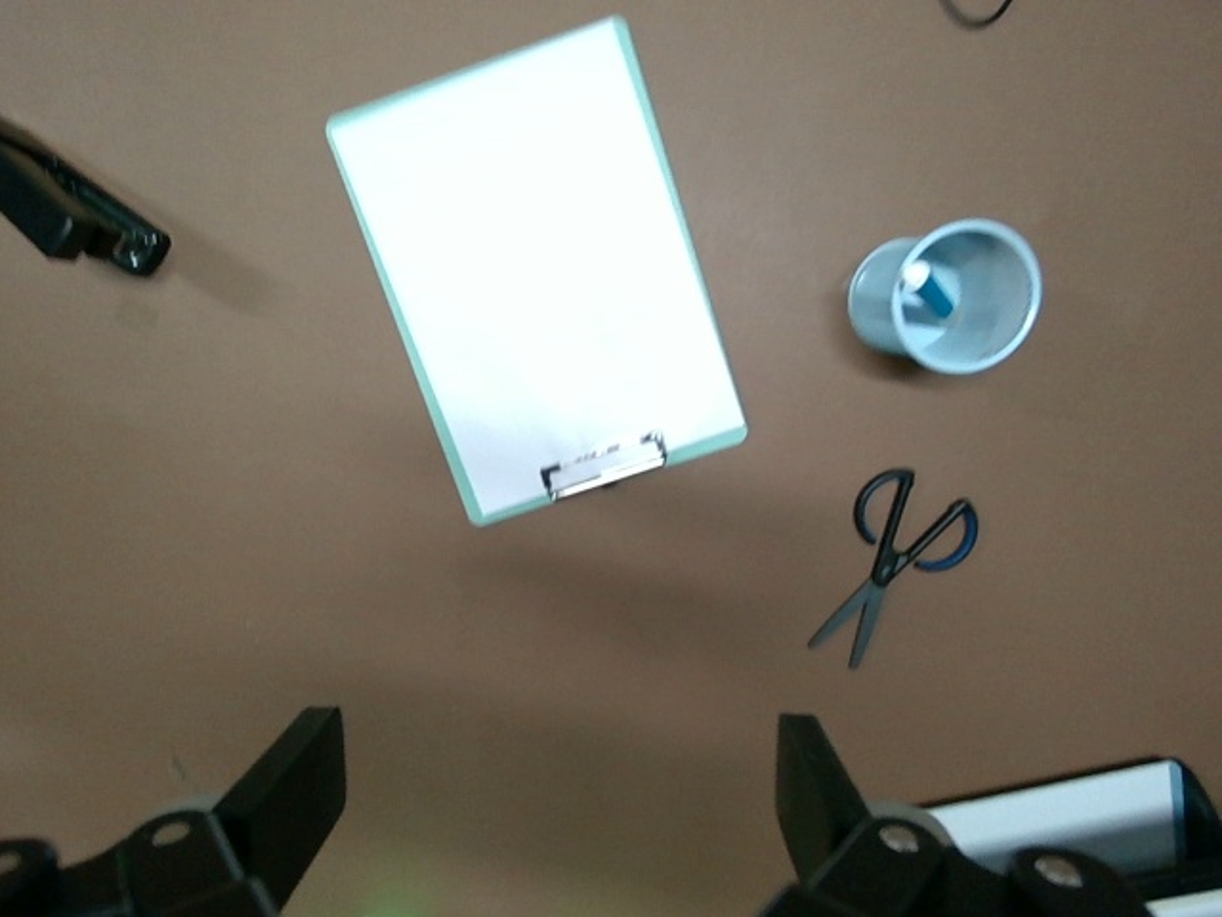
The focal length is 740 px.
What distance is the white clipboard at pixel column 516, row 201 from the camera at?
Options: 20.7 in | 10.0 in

20.7 in

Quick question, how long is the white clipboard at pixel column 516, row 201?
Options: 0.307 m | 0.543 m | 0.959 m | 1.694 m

0.307 m

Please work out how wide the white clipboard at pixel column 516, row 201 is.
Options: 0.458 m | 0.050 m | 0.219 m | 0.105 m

0.219 m

